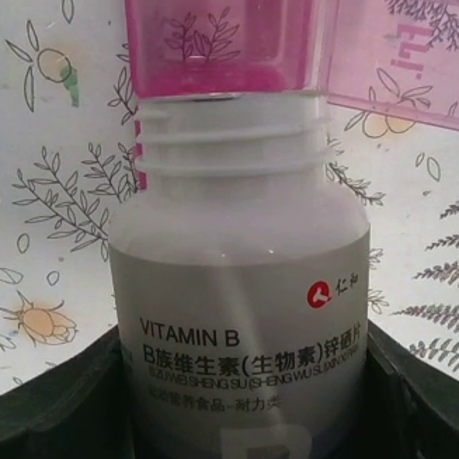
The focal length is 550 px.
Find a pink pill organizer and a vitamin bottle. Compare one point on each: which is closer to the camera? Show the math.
Pink pill organizer: at (228, 17), depth ≈ 12.2 cm
Vitamin bottle: at (240, 253), depth ≈ 8.6 cm
Compare the depths: 8.6 < 12.2
Closer: vitamin bottle
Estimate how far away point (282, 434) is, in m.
0.097
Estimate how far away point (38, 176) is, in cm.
15.4
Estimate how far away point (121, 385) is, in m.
0.109
